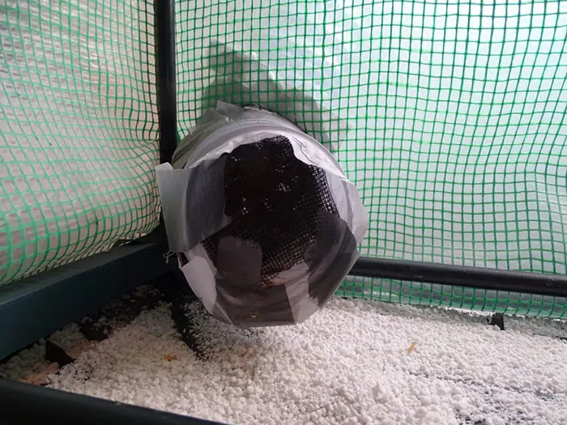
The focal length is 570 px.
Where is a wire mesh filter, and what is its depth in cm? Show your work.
Location: (272, 204)
Edges: (270, 138), (270, 285)
Size in pixels = 285 - 138 = 147 px
True size ≈ 8.2 cm
Distance = focal length · true size / size in pixels = 570 · 8.2 / 147 = 31.8 cm
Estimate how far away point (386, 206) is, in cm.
35.1
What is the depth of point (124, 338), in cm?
29.4
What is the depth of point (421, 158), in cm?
34.1
